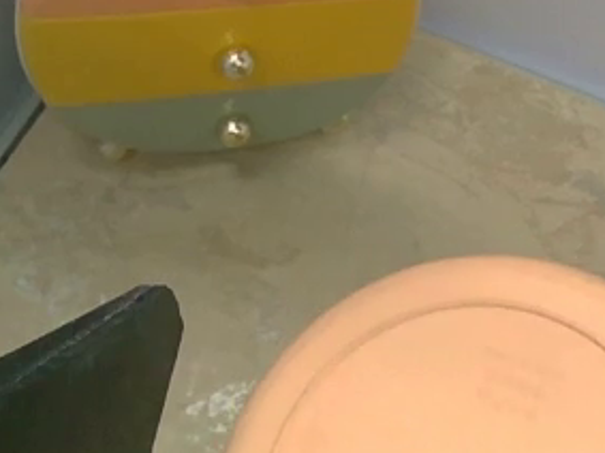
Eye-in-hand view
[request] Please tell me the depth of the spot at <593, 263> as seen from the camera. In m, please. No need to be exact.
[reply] 0.67
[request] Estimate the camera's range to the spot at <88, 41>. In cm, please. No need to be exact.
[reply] 53
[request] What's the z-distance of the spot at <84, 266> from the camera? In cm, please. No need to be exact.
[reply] 65
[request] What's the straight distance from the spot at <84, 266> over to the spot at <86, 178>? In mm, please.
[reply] 65
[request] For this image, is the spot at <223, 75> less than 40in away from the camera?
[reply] yes
